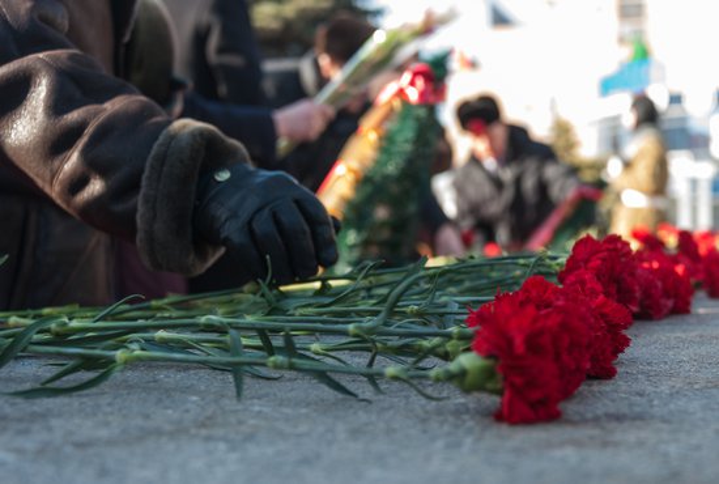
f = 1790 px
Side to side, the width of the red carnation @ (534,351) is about 65 millimeters.
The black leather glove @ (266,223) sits 1260 millimeters from the camera.
